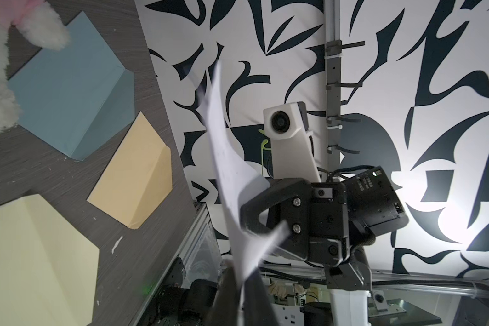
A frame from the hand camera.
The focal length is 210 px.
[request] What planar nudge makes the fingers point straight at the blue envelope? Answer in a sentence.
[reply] The gripper is lined up with the blue envelope once it moves 10.7 inches to the left and 1.2 inches up.
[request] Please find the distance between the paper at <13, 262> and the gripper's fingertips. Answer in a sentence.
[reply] The gap between the jaw tips and the paper at <13, 262> is about 13.3 inches.
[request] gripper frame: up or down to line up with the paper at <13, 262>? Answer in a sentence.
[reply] For pointing at the paper at <13, 262>, the required vertical shift in the gripper's own frame is down.
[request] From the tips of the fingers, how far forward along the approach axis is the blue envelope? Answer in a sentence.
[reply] Ignoring sideways offset, the blue envelope is ahead of the fingertips along the gripper's pointing direction by 11.7 inches.
